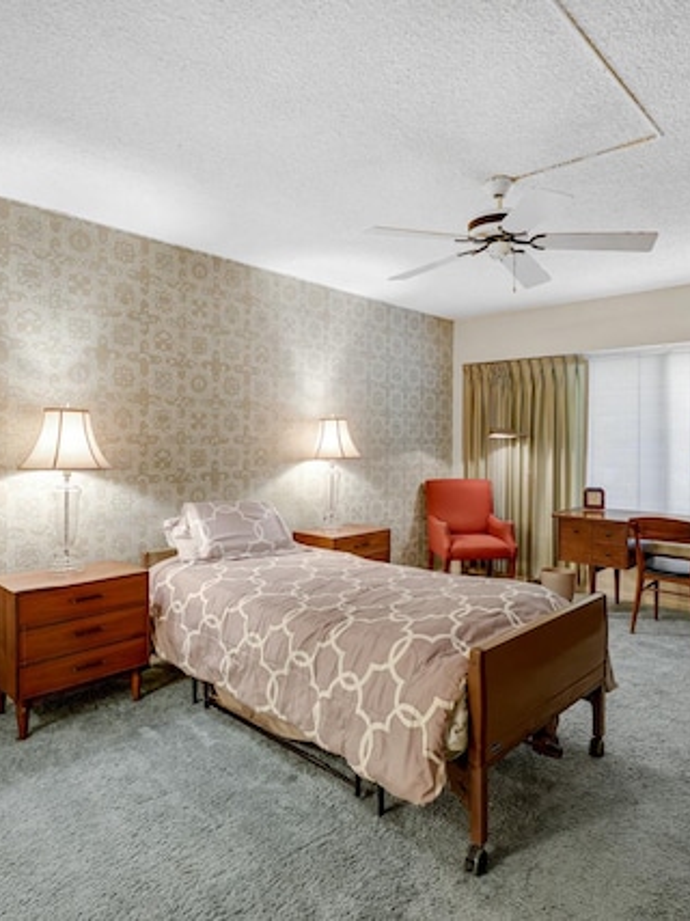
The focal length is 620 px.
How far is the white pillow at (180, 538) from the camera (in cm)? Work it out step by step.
Edges: (170, 516), (189, 561)
Real span ≈ 29.1 cm
Span in the image = √((189 - 170)² + (561 - 516)²) = 49 px
Depth = focal length × real span / span in the image = 620 × 29.1 / 49 = 368.2 cm
